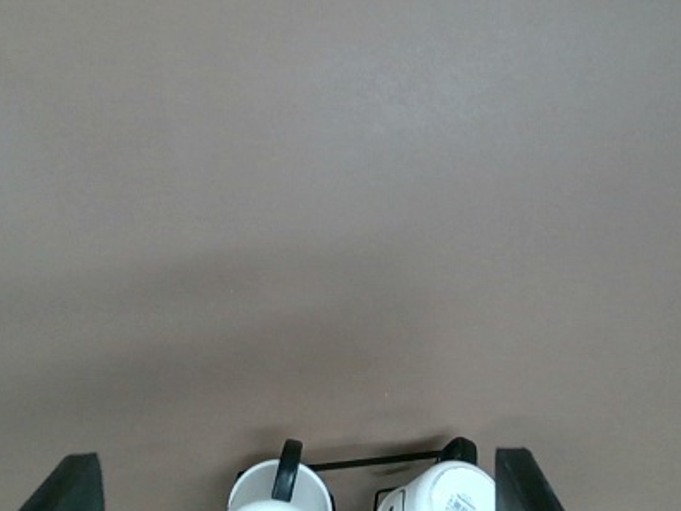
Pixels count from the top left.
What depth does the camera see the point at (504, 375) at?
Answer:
Around 65.8 cm
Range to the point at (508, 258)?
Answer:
Around 63.9 cm
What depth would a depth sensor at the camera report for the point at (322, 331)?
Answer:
Around 65.3 cm
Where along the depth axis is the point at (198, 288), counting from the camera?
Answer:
Around 64.6 cm
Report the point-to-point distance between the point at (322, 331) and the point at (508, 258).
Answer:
Around 19.2 cm
